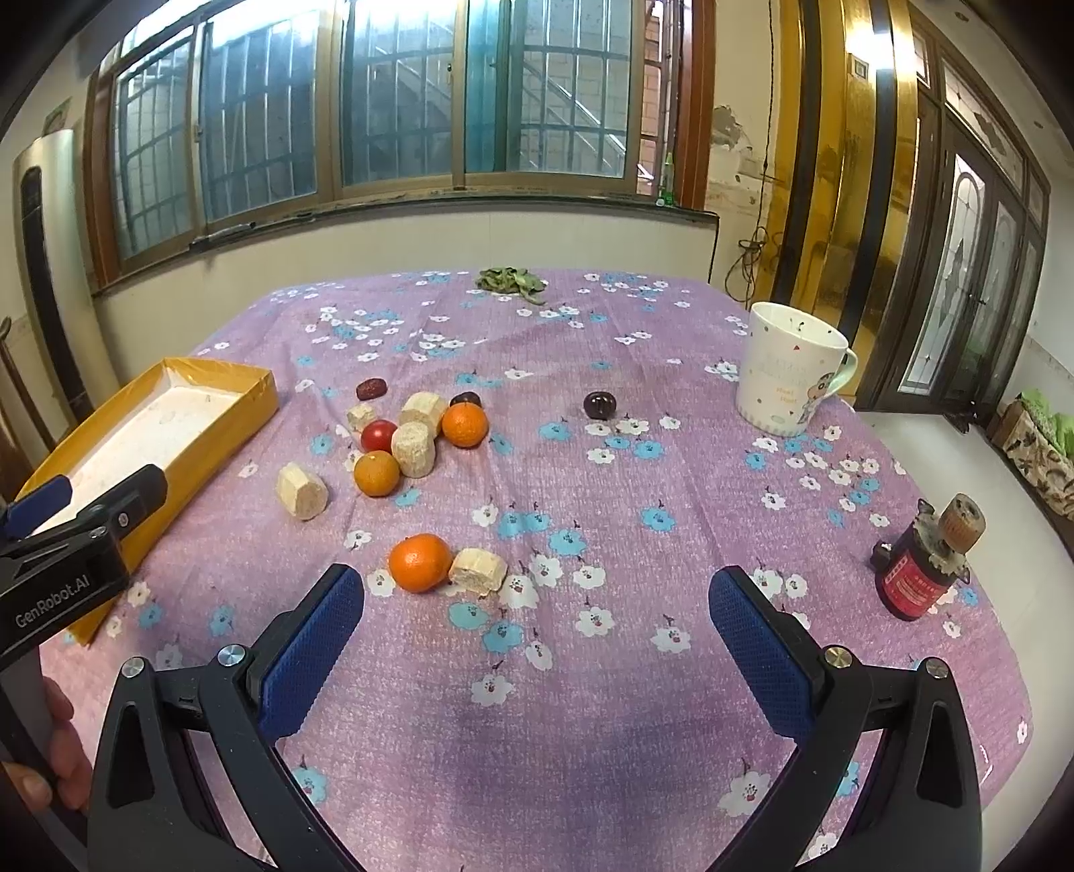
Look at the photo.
Query: How wide is the pale chunk at [478, 571] where the fingers would close on it (mm)? Leave out the unit.
Result: 29
Query: Estimate the camera's range to the pale chunk at [478, 571]. (in mm) Leave out the unit.
Result: 202
